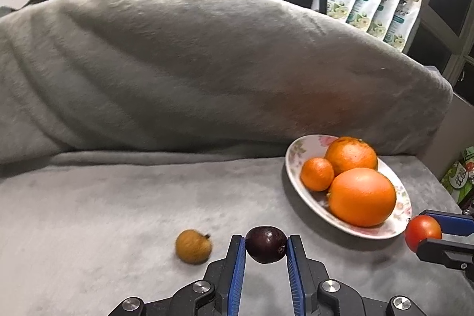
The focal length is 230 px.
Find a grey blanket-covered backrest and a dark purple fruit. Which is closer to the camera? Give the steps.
Grey blanket-covered backrest: pixel (195, 74), depth ≈ 19.2 cm
Dark purple fruit: pixel (266, 244), depth ≈ 11.5 cm
Compare the depths: 11.5 < 19.2
Closer: dark purple fruit
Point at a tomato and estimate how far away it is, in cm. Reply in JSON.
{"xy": [423, 232], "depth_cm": 13.9}
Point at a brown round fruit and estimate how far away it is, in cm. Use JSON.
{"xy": [193, 246], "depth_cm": 16.9}
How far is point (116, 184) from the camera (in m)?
0.208
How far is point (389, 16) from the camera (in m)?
0.371
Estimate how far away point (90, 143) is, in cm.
20.7
